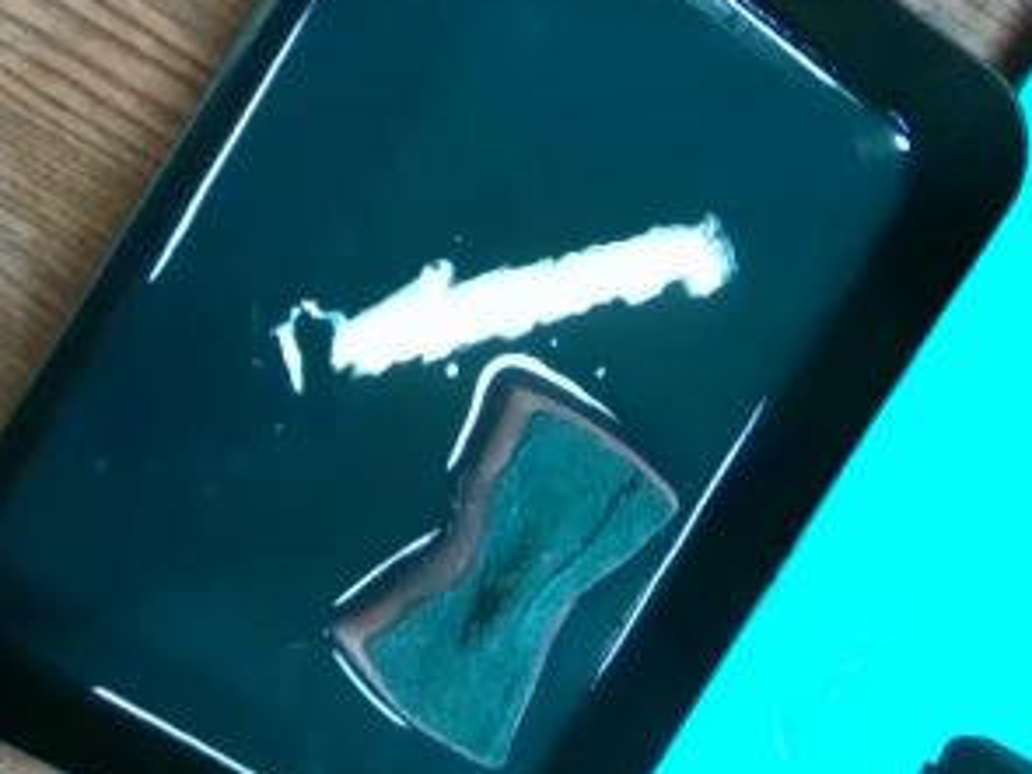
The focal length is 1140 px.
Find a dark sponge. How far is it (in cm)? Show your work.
Location: (505, 586)
Edges: (397, 721), (603, 429)
Apparent span = √((603 − 397)² + (721 − 429)²) = 357 px
Physical span ≈ 10.0 cm
Depth = focal length × physical span / apparent span = 1140 × 10.0 / 357 = 31.9 cm
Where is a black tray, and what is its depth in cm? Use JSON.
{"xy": [155, 278], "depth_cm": 29.8}
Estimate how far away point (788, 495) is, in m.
0.310
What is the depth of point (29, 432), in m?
0.293
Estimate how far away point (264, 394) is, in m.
0.306
